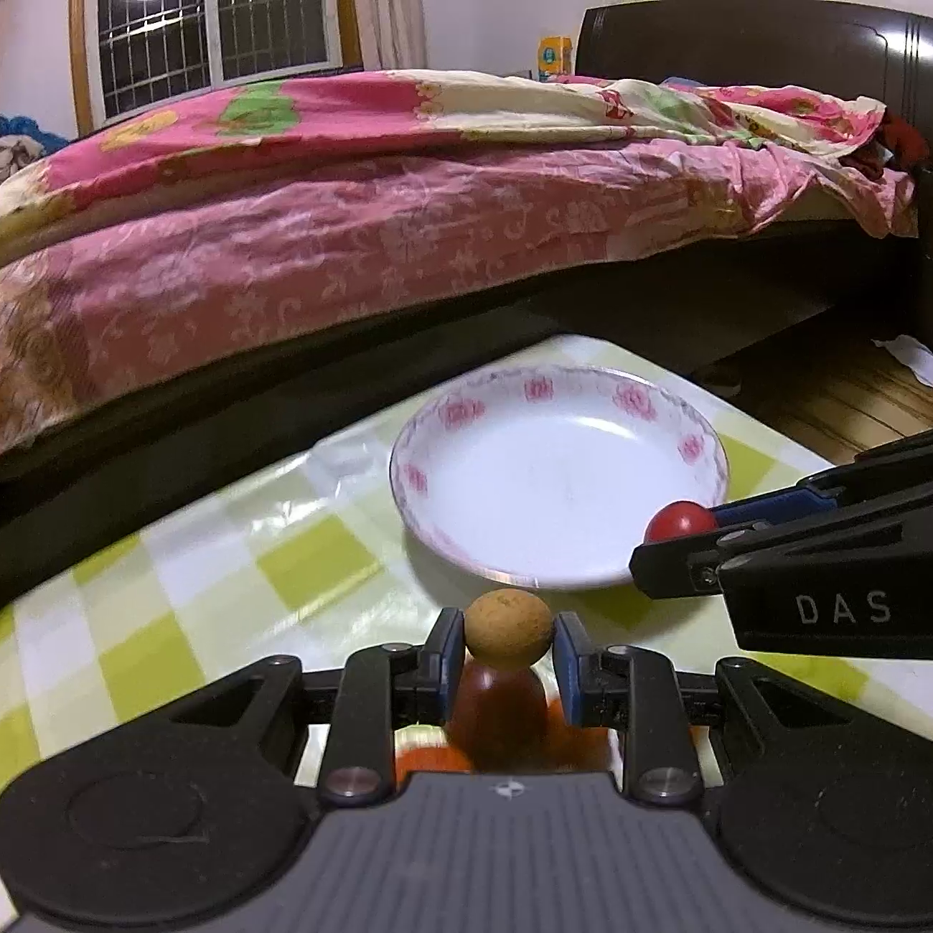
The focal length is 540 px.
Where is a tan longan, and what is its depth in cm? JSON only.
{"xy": [506, 623], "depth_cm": 14.5}
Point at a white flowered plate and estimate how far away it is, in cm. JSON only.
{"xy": [534, 477], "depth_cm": 30.9}
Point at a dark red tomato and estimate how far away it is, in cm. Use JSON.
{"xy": [677, 519], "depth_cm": 16.5}
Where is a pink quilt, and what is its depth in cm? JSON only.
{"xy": [219, 224], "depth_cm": 26.8}
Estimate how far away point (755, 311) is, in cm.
62.6
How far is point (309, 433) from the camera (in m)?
0.342
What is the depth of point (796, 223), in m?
0.600
